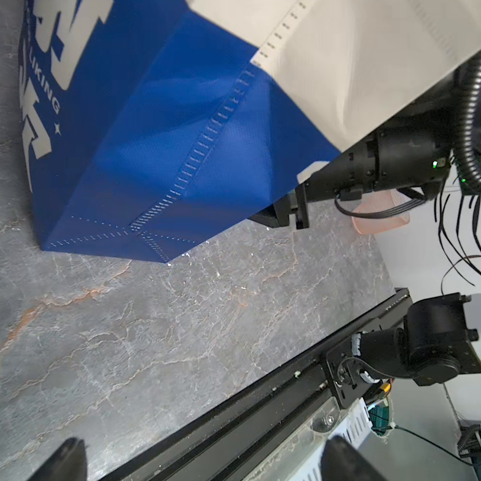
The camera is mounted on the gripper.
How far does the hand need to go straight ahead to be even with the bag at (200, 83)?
0.076 m

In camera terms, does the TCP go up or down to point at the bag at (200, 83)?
up

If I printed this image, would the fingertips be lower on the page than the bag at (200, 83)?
yes

